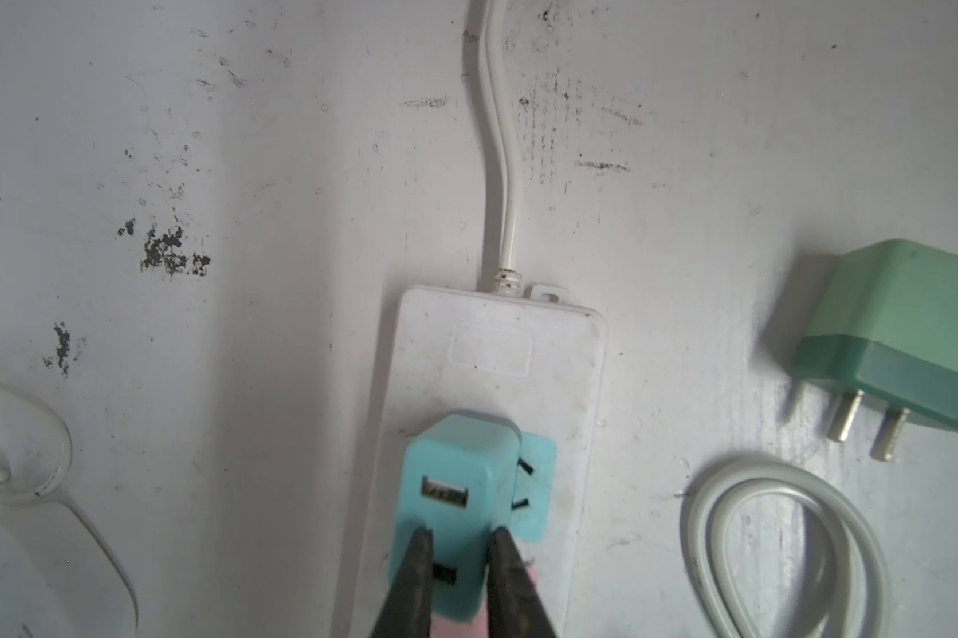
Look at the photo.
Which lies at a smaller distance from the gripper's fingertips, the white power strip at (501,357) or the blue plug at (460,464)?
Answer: the blue plug
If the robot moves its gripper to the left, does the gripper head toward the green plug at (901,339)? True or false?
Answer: false
